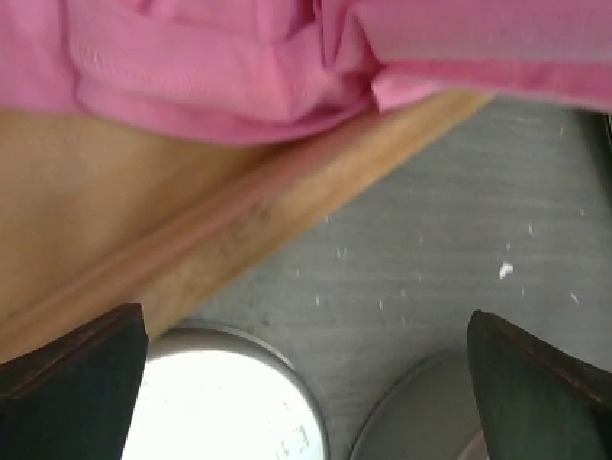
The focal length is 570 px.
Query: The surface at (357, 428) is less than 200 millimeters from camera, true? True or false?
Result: False
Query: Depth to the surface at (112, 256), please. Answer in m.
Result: About 0.199 meters
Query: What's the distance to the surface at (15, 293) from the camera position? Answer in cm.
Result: About 18.6 centimeters
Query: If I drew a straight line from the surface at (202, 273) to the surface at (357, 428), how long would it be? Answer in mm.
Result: About 138 millimeters
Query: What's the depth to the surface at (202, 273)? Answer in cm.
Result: About 16.4 centimeters
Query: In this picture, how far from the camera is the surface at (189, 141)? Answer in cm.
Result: About 21.0 centimeters
